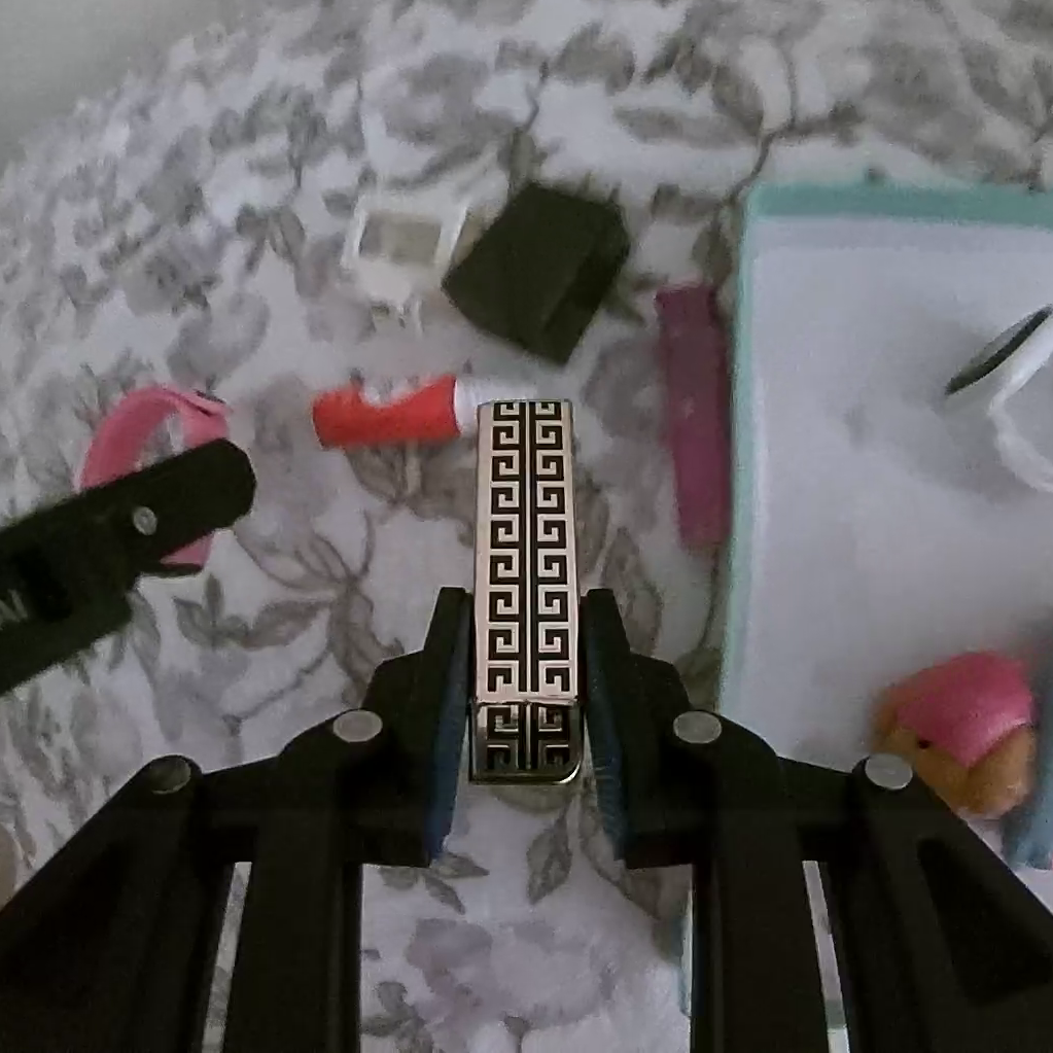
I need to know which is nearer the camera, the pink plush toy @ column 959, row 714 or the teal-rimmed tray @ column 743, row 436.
the pink plush toy
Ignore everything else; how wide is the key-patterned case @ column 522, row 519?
1.8 cm
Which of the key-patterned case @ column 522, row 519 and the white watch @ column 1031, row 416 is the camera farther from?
the white watch
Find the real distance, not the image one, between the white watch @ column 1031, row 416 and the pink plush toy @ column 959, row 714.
9.8 cm
